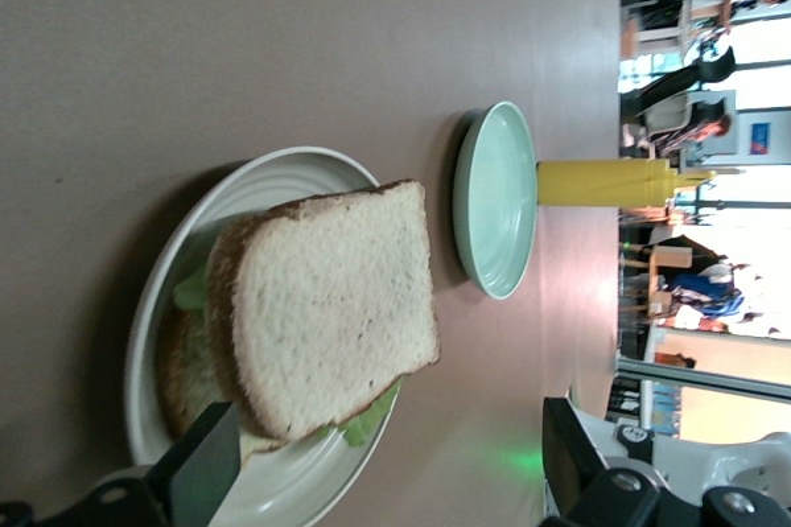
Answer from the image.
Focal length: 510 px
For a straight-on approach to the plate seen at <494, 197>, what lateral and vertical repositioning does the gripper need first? Lining up the fingers on the plate seen at <494, 197> means moving them 8.3 centimeters right and 4.7 centimeters up.
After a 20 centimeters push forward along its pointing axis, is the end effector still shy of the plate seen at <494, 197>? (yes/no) Yes.
